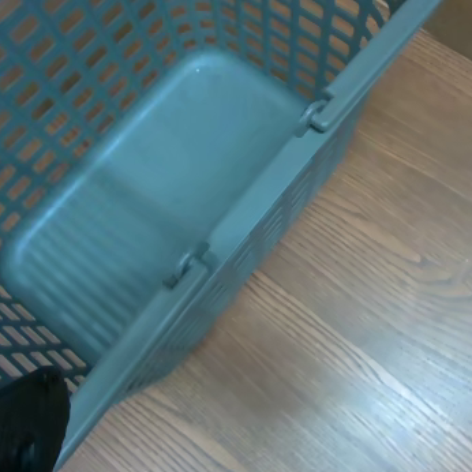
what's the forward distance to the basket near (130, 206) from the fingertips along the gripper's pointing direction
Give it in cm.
around 38.1 centimetres
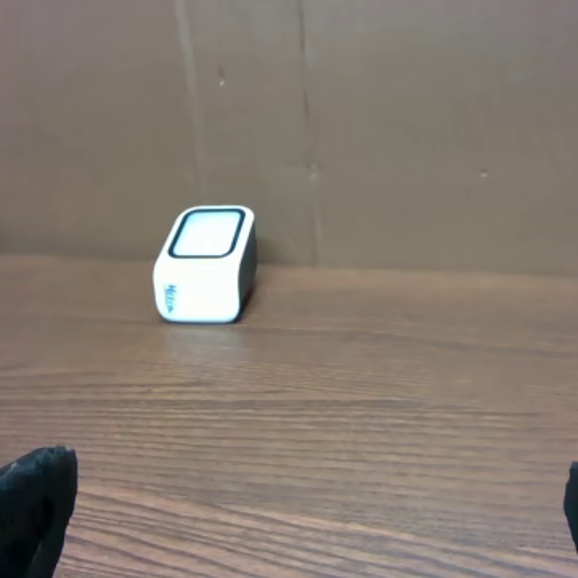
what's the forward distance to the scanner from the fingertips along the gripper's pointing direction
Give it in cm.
around 41.0 centimetres
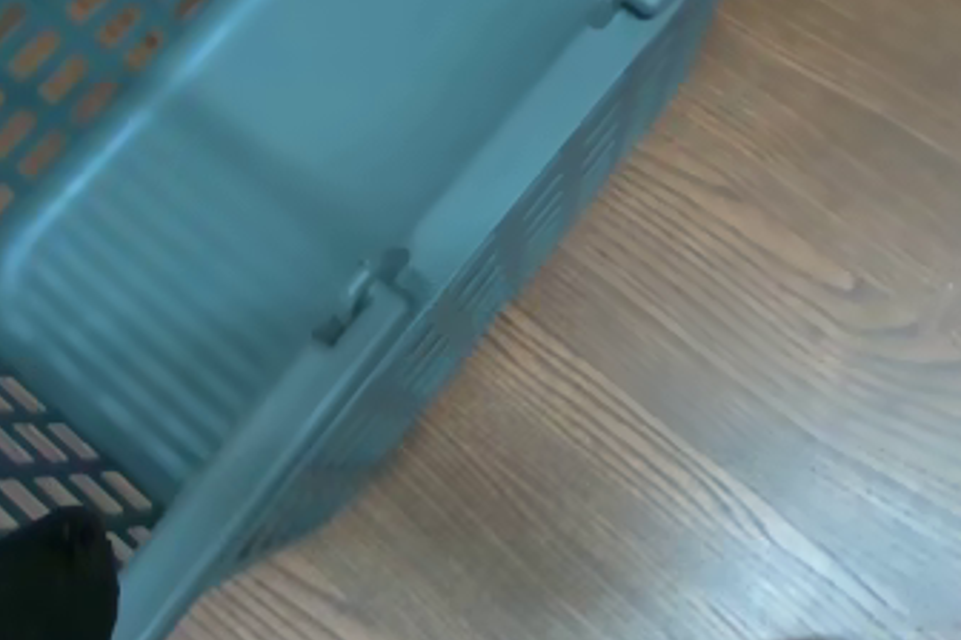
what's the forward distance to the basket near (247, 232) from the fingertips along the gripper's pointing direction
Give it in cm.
around 36.5 centimetres
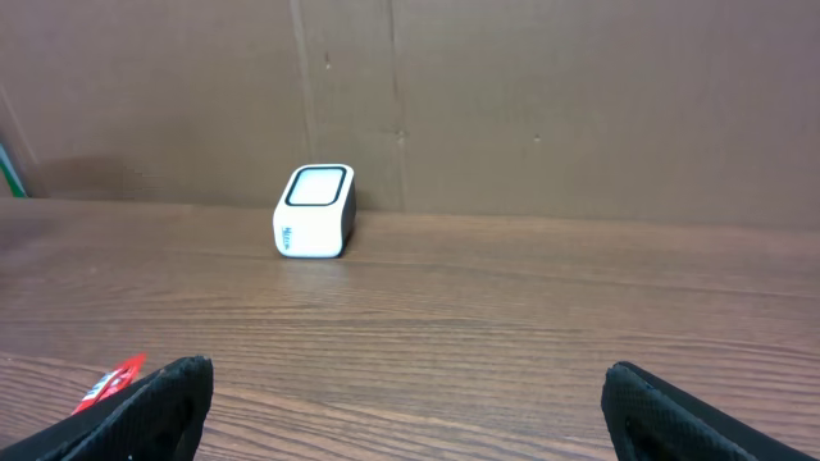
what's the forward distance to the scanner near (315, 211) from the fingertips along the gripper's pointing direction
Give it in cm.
around 40.8 centimetres
